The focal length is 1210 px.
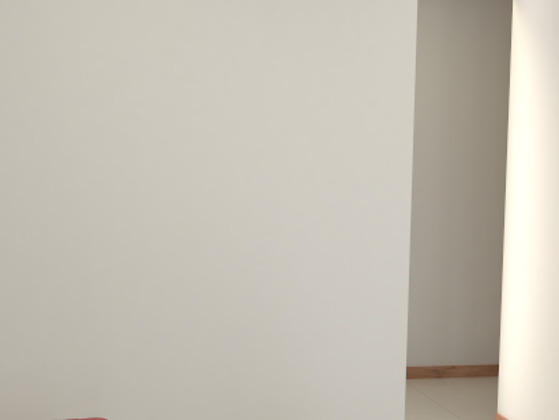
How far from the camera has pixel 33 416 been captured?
5.34 metres

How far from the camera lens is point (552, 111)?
22.5 ft

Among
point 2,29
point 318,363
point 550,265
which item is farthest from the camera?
point 550,265

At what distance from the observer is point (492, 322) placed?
9.37 m

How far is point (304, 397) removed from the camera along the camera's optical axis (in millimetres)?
5561

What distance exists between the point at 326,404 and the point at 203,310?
28.5 inches

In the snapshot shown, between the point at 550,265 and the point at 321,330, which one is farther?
the point at 550,265

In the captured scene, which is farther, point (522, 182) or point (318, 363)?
point (522, 182)

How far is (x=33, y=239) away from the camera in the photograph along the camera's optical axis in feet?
17.4

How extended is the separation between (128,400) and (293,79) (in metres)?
1.60

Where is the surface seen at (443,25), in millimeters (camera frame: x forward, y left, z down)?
(9153, -1248, -1406)

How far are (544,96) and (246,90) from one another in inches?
90.2

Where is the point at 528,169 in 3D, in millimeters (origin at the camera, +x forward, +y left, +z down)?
(7196, -1500, -246)

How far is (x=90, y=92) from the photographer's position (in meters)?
5.31

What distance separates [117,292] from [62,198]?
0.47 m

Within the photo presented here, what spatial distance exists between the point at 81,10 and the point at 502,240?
16.2ft

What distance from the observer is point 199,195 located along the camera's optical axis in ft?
17.8

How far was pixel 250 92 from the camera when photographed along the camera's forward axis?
544cm

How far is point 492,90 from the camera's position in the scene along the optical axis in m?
9.25

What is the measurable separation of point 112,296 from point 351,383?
45.6 inches

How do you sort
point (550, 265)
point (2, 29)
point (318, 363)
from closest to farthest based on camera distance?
point (2, 29), point (318, 363), point (550, 265)

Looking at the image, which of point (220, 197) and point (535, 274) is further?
point (535, 274)

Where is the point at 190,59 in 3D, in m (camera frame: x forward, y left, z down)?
(5.38, 0.38, -0.65)
